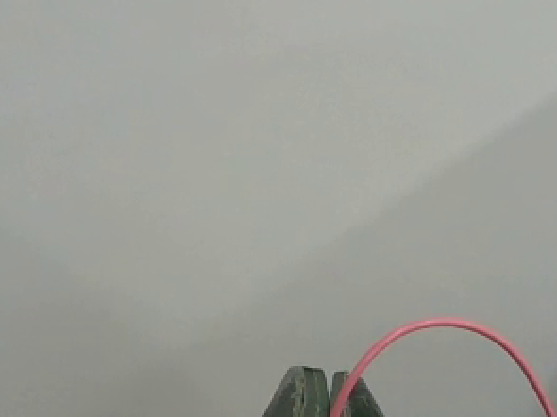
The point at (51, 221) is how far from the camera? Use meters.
0.591
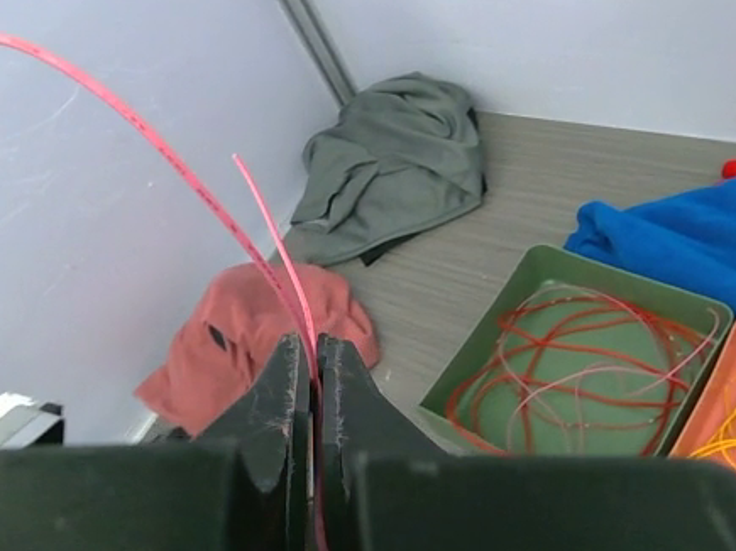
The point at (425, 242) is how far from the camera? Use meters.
0.761
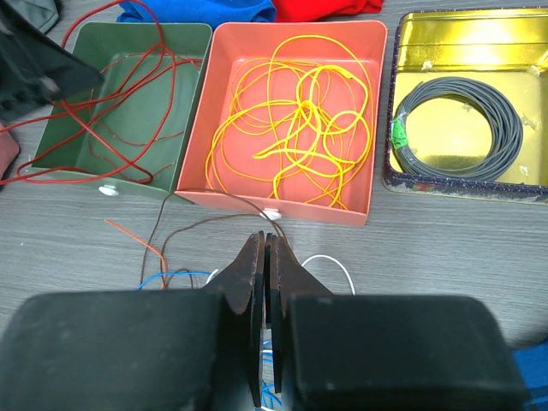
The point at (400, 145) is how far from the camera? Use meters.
0.335
